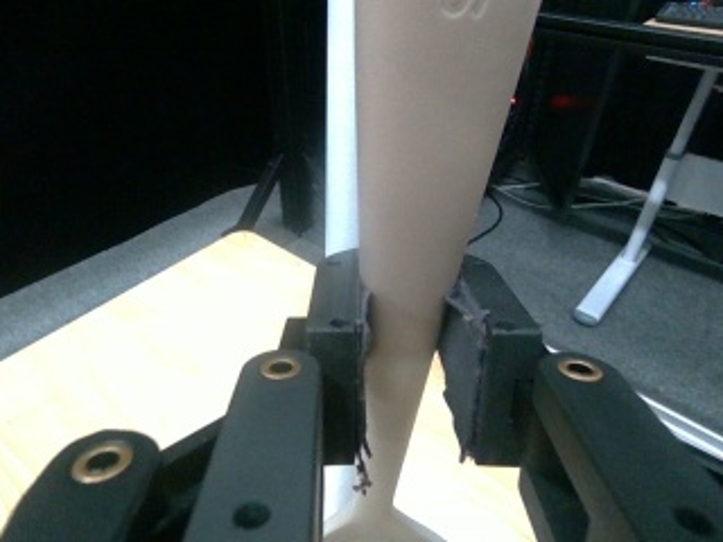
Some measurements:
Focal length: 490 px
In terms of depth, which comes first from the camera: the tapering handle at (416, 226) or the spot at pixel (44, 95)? The tapering handle at (416, 226) is nearer.
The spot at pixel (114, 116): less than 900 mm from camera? No.
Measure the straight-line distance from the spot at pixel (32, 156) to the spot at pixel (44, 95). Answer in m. Roughly 0.161 m in a straight line.
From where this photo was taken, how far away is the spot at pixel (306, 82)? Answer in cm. Around 143.6 cm.
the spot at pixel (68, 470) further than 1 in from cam Yes.
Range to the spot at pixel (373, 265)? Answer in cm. The spot at pixel (373, 265) sits about 8.5 cm away.
